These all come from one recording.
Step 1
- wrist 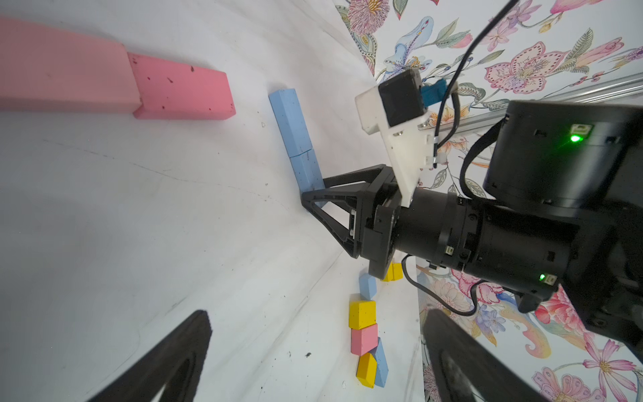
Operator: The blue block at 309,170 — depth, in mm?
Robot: 238
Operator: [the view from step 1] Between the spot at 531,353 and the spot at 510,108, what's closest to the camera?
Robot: spot at 510,108
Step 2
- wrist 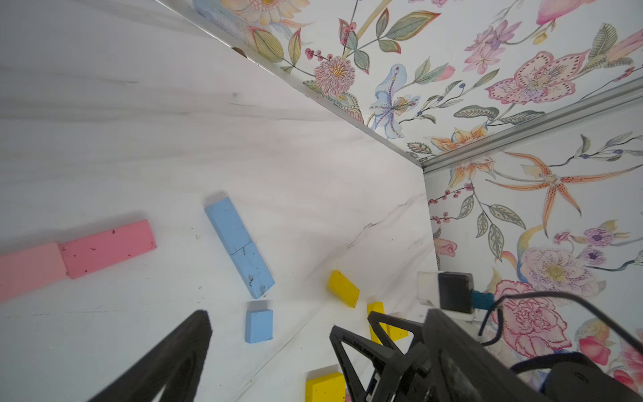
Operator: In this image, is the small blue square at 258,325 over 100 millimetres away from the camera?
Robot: Yes.
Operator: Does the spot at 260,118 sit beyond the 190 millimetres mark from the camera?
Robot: Yes.
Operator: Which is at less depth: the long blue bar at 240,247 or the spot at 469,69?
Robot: long blue bar at 240,247
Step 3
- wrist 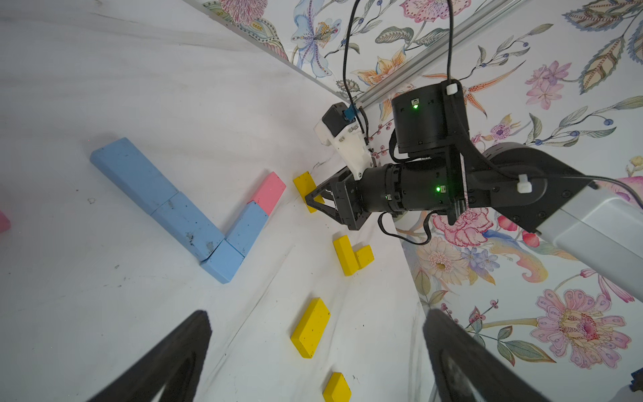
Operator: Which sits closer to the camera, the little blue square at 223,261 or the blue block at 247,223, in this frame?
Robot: little blue square
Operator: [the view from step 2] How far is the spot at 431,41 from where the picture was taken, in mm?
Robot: 414
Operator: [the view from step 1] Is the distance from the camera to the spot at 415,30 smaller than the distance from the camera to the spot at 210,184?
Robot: No.
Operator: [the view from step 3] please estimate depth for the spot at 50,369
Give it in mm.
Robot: 137
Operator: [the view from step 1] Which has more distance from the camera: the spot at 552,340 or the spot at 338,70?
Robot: spot at 552,340
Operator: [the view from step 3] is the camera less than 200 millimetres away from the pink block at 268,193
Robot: No.
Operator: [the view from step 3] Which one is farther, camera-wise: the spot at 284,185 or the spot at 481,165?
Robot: spot at 284,185
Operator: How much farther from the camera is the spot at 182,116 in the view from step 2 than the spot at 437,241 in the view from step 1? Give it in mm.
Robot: 114
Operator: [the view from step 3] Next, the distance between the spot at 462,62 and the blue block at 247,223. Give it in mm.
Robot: 699
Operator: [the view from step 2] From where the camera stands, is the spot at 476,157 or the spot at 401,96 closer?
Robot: spot at 401,96
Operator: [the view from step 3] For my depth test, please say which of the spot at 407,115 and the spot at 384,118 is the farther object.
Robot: spot at 384,118
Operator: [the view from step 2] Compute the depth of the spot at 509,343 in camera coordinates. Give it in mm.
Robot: 538
